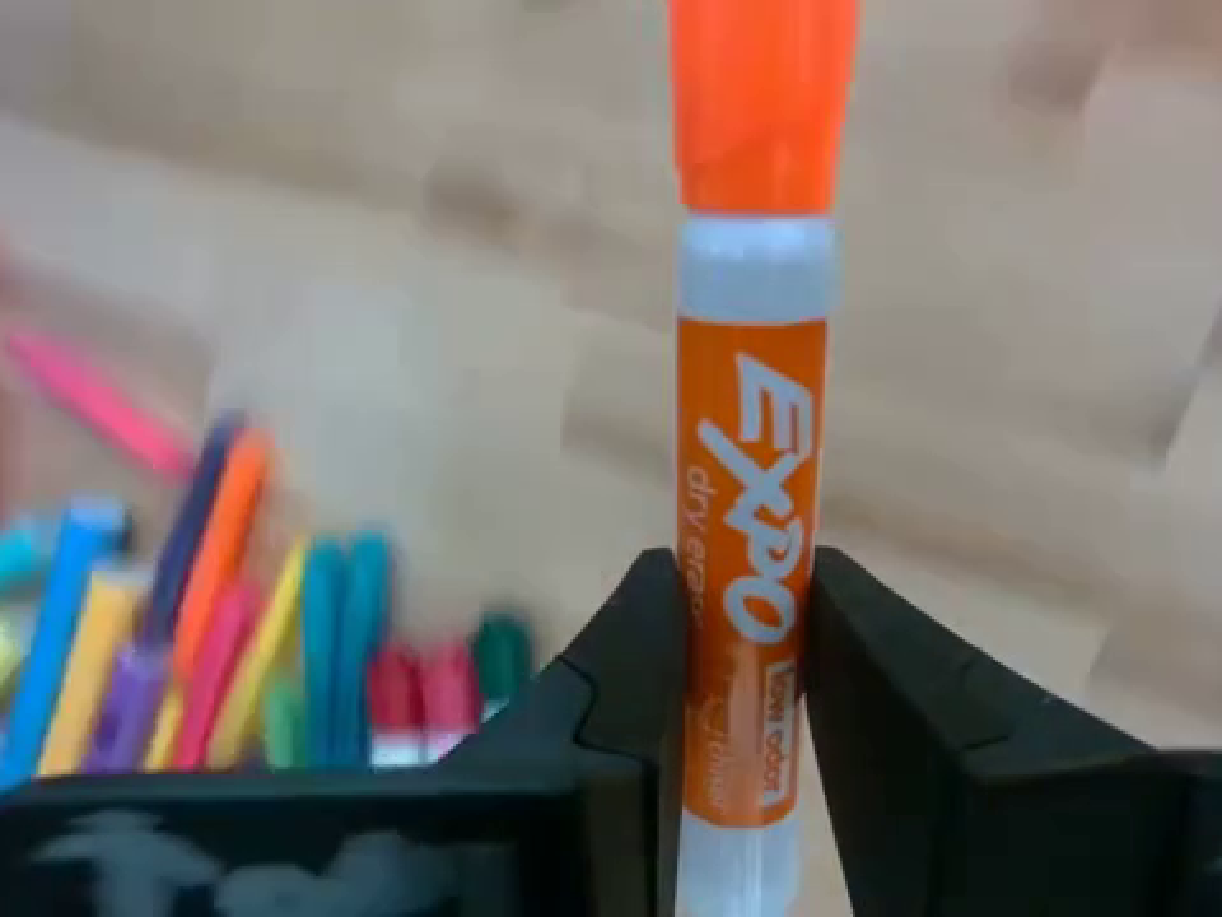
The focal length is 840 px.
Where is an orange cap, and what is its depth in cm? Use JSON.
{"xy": [759, 52], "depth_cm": 7.6}
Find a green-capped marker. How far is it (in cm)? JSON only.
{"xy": [505, 645], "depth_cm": 24.6}
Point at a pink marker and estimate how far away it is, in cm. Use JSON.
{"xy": [85, 393], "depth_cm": 28.7}
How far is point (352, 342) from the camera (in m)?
0.263
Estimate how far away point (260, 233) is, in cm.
27.1
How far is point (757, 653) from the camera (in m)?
0.092
